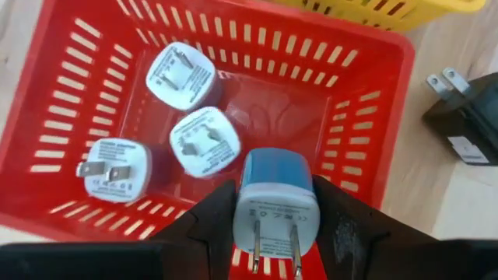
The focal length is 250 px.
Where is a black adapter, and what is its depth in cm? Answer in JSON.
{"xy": [467, 124], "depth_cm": 12.3}
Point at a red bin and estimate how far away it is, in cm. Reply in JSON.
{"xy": [102, 117], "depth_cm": 14.0}
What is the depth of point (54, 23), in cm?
10.6
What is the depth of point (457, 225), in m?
0.146
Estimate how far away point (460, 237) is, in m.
0.150
